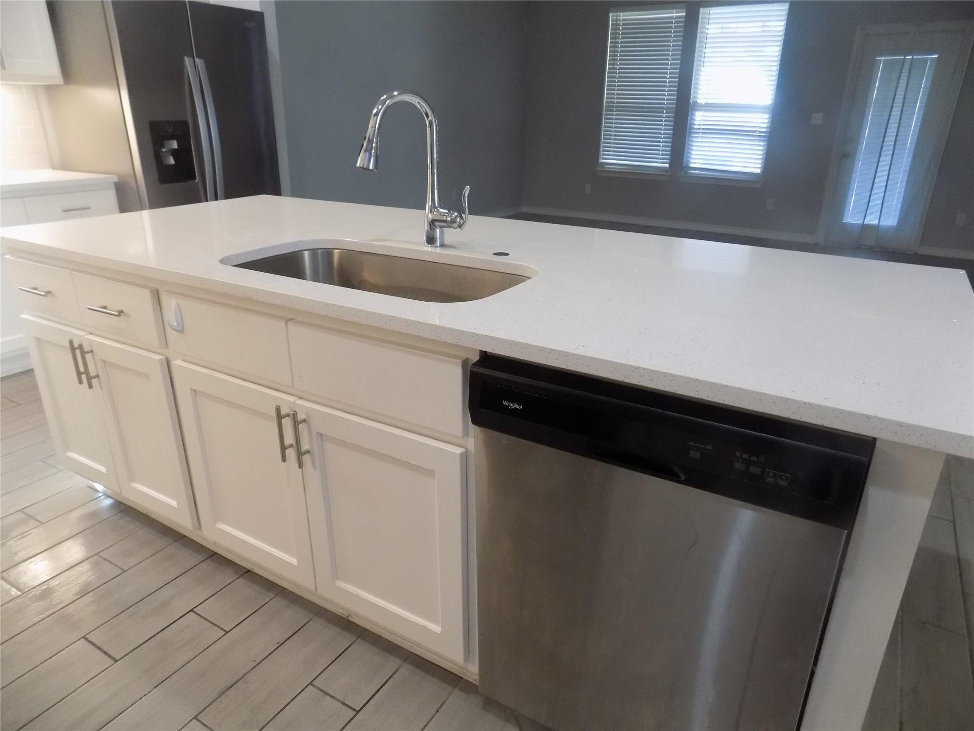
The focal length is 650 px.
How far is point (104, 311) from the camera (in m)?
1.67
